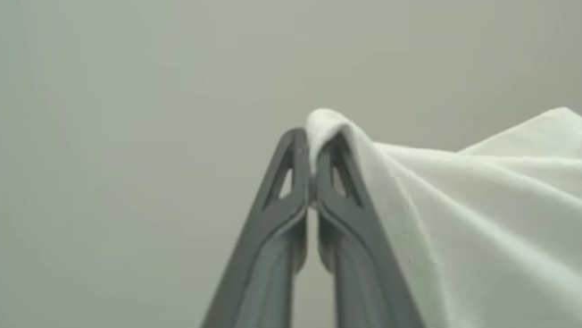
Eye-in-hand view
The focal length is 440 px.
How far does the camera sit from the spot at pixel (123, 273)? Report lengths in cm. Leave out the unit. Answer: 47
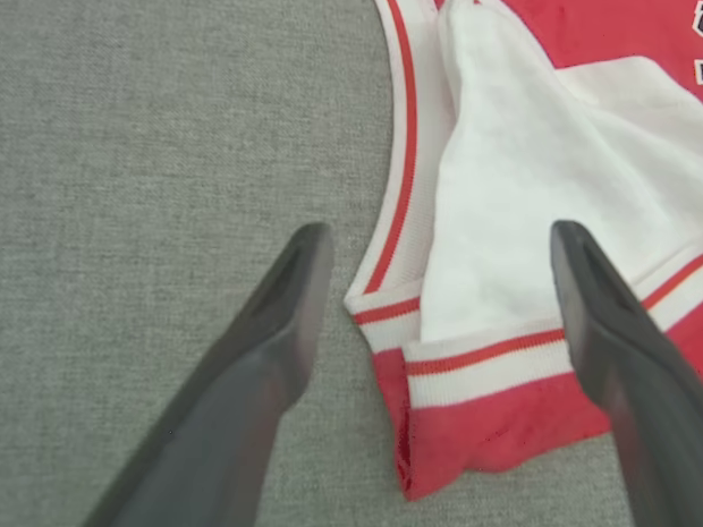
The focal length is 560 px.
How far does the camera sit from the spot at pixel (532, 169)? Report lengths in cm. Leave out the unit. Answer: 17
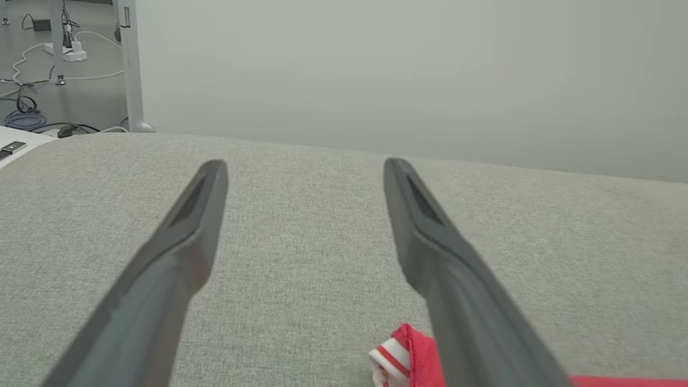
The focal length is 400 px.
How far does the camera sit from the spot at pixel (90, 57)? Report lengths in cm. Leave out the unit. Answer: 169
